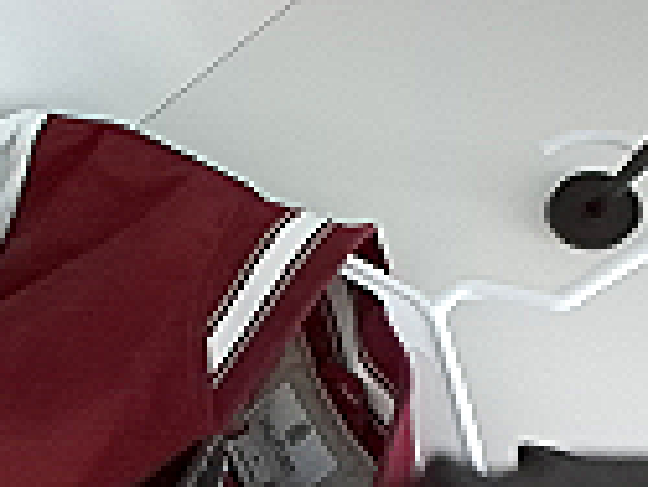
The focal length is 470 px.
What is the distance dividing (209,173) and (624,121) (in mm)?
233

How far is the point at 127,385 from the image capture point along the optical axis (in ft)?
0.685

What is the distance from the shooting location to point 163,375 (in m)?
0.211

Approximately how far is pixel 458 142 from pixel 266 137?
0.409 feet

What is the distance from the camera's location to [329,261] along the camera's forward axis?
8.59 inches

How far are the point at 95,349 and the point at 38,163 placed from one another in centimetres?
12.4

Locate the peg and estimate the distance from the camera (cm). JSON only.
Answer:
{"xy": [593, 209], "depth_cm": 26.1}

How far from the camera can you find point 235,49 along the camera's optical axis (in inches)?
13.79

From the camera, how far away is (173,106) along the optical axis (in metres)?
0.347

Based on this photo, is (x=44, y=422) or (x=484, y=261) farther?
(x=484, y=261)

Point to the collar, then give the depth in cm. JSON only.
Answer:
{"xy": [266, 292], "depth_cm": 21.6}

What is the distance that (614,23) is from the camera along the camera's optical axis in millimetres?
295

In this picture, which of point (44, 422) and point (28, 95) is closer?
point (44, 422)

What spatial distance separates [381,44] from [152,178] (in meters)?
0.182

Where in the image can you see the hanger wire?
(448, 349)

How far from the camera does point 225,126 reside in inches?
13.04

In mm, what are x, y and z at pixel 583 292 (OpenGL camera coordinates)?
(135, -26, -257)

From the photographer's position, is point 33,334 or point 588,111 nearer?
point 33,334

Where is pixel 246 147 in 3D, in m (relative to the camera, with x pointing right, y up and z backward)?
(-0.054, 0.067, -0.322)

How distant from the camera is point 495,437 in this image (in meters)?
0.246
